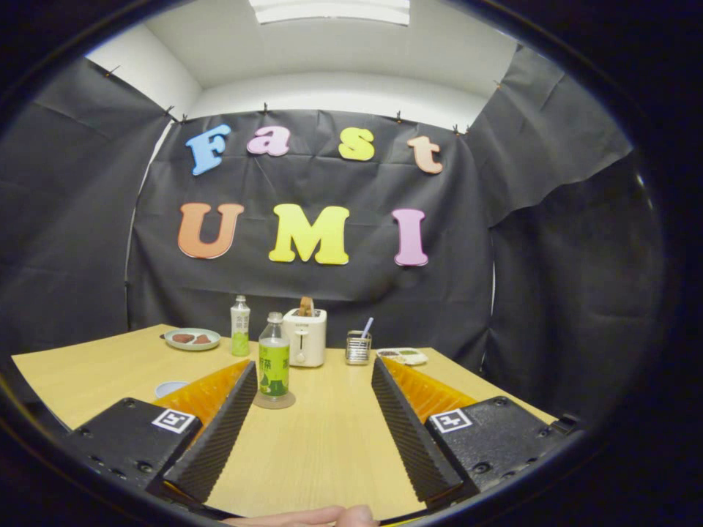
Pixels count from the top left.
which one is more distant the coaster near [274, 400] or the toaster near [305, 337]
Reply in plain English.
The toaster, by depth.
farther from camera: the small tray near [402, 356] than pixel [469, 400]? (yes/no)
yes
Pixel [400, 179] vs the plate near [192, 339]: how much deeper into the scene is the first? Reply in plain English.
My estimate is 41.4 cm.
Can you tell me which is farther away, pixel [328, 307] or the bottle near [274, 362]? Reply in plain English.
Pixel [328, 307] sits farther back.
